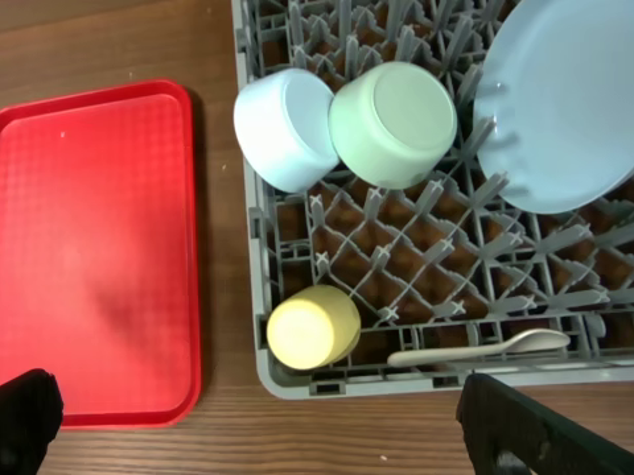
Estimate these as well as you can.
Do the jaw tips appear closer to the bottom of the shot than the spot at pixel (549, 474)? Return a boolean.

false

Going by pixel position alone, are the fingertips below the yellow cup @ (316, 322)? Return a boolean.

true

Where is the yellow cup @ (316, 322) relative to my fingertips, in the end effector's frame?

1.8 inches right, 5.3 inches down, 8.3 inches forward

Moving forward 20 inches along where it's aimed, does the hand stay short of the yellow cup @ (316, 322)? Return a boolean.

false

